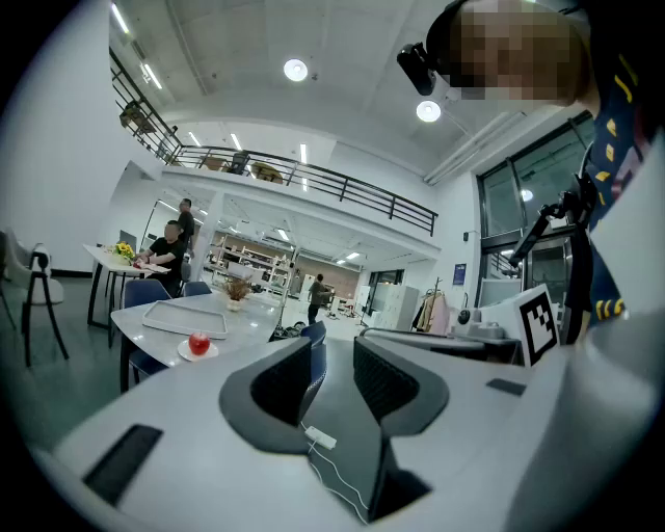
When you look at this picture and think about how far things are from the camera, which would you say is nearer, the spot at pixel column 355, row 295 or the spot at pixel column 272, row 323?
spot at pixel column 272, row 323
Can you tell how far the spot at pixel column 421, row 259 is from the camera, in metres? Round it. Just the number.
4.1
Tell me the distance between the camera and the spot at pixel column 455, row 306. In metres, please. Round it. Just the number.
2.6
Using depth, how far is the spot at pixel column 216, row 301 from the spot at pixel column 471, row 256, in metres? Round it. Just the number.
4.0
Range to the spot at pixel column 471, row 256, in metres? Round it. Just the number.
2.5
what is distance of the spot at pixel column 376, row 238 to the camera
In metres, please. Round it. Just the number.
3.4
